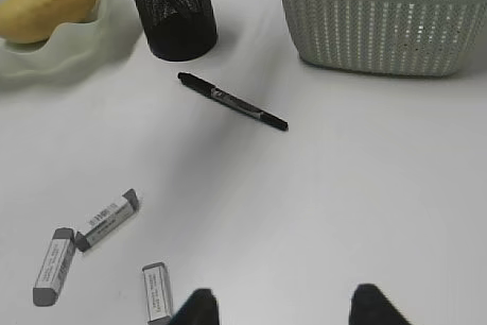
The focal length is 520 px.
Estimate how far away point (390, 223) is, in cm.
40.8
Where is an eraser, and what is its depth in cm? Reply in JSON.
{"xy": [53, 271], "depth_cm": 39.1}
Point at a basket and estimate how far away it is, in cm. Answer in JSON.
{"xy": [384, 29], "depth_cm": 46.6}
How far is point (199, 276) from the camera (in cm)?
39.2
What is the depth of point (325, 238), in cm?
40.5
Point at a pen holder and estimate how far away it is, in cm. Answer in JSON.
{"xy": [176, 11], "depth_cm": 51.3}
